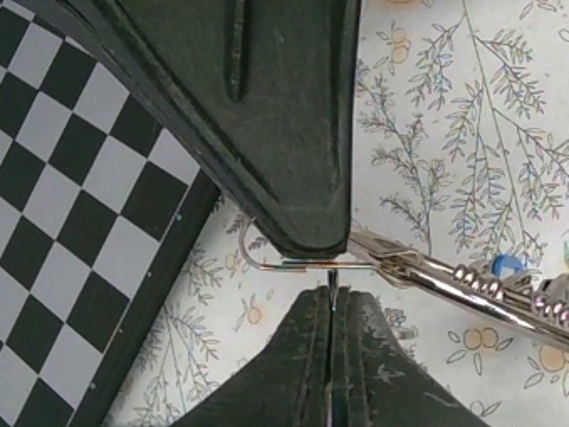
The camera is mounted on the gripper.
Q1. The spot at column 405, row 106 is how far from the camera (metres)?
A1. Roughly 0.367 metres

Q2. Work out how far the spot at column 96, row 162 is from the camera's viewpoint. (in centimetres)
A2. Roughly 43.9 centimetres

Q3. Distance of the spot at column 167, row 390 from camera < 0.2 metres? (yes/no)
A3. No

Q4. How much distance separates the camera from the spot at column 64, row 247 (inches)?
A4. Roughly 17.3 inches

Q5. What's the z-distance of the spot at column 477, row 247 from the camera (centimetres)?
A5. Roughly 33.5 centimetres

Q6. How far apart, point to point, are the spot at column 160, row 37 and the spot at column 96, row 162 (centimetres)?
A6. Roughly 31.3 centimetres

